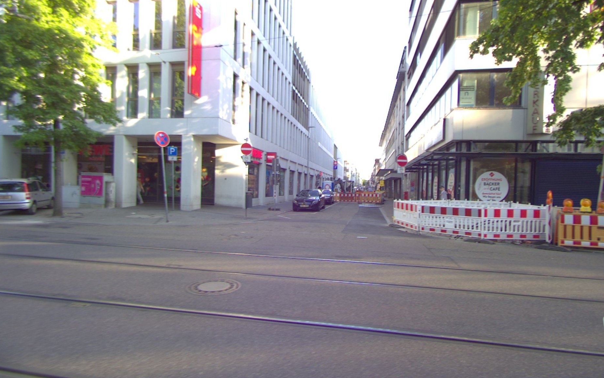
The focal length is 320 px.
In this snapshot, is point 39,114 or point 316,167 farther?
point 316,167

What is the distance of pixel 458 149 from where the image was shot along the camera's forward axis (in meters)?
14.9

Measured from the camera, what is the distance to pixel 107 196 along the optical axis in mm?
17059

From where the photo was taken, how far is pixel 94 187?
17.0 metres

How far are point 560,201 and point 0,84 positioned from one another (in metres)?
23.0

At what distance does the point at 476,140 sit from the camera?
577 inches

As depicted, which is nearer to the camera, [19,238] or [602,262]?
[602,262]

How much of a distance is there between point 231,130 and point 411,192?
17.2 metres

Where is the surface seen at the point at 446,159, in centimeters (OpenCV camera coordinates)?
(691, -136, 1526)

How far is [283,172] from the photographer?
102 feet

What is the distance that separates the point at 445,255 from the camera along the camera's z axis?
7699 millimetres

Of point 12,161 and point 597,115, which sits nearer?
point 597,115

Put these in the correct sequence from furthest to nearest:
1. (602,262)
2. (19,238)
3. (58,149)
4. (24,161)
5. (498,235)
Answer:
1. (24,161)
2. (58,149)
3. (498,235)
4. (19,238)
5. (602,262)

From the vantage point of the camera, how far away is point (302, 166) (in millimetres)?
39266

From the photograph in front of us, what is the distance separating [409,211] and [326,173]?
50.1m

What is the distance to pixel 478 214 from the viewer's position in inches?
397

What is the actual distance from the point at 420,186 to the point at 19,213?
77.4ft

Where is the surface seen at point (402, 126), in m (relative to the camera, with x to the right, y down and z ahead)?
(10.63, -6.36, 33.91)

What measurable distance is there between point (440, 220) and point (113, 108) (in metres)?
16.3

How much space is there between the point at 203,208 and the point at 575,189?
1784cm

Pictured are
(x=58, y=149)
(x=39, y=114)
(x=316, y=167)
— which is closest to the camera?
(x=39, y=114)

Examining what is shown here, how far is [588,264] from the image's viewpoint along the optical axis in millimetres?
7097

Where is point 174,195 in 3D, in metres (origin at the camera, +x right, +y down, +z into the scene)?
(-8.26, 0.39, 20.91)
